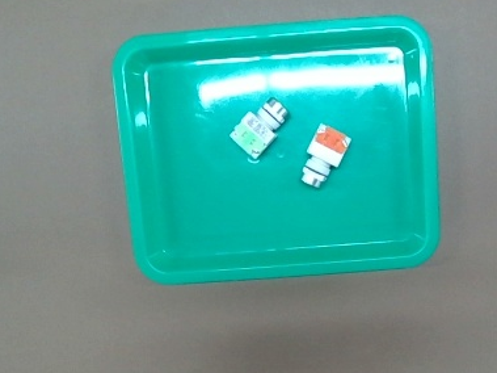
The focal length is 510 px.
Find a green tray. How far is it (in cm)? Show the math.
Location: (218, 213)
Edges: (123, 162), (435, 139)
Size in the image = √((435 - 123)² + (162 - 139)²) = 313 px
Actual size ≈ 33.1 cm
Distance = focal length × actual size / size in the image = 510 × 33.1 / 313 = 53.9 cm
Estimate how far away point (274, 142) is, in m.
0.562
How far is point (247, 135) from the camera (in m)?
0.534
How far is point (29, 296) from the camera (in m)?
0.585
